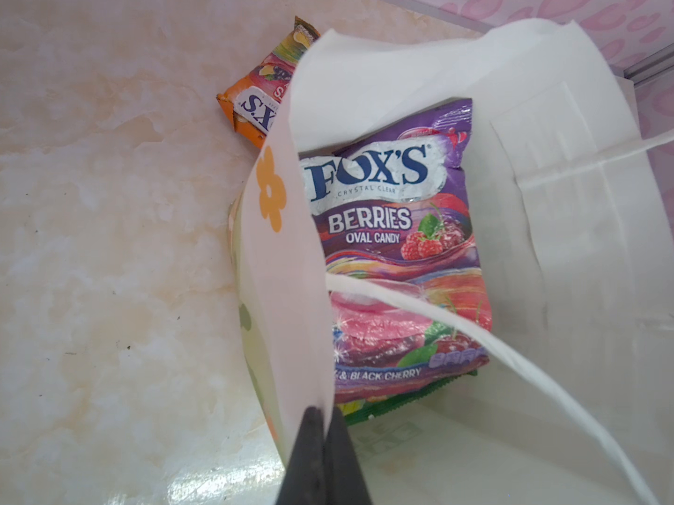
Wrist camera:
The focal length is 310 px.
Give me the depth of the surface at (179, 495). (Unit: millimetres)
=> Measured from the camera, the surface at (179, 495) is 280 mm away.
What's the range from the camera to the purple packet at pixel (393, 237), in millimetres?
=> The camera's distance to the purple packet at pixel (393, 237) comes out to 177 mm.
Which is closer to where the photo was taken from, the surface at (61, 158) or the surface at (183, 61)?
=> Between the surface at (183, 61) and the surface at (61, 158), the nearer to the camera turns out to be the surface at (61, 158).
Range to the surface at (580, 51), in millimetres?
=> The surface at (580, 51) appears at a camera distance of 162 mm.
Need the closer of the surface at (181, 170) and the surface at (663, 263) to the camera.
=> Measured from the camera, the closer of the surface at (181, 170) and the surface at (663, 263) is the surface at (663, 263).
please estimate depth for the surface at (386, 200)
(Unit: millimetres)
=> The estimated depth of the surface at (386, 200) from the camera is 177 mm.
